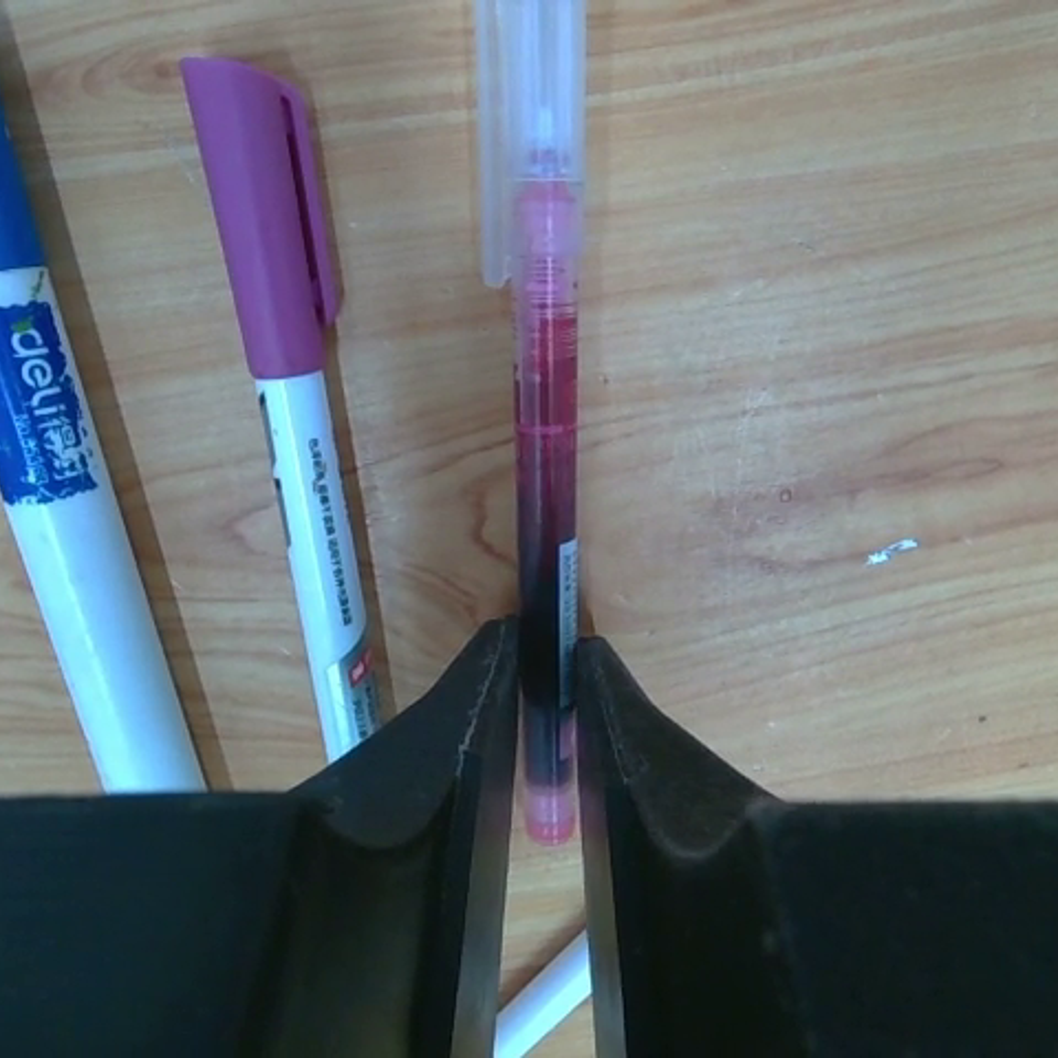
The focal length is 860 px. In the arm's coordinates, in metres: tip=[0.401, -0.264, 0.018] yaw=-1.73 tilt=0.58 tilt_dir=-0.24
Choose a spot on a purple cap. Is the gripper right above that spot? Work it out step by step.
Purple cap: pixel (252, 115)
Where the gripper would land: (542, 643)
Gap right in the picture ≈ -0.040 m
Gap up in the picture ≈ 0.081 m
Picture right, in the arm's axes = (cos(yaw), sin(yaw)) = (cos(-1.73), sin(-1.73)) = (-0.159, -0.987)
Picture up, in the arm's axes = (-sin(yaw), cos(yaw)) = (0.987, -0.159)
Move = gap right * picture right + gap up * picture up = -0.040 * (-0.159, -0.987) + 0.081 * (0.987, -0.159) = (0.086, 0.027) m
Goal = tip + move = (0.401, -0.264) + (0.086, 0.027) = (0.487, -0.237) m
Length of the move = sqrt(0.086^2 + 0.027^2) = 0.090 m
Lined up (within 0.02 m)? 0.090 >= 0.02, so no
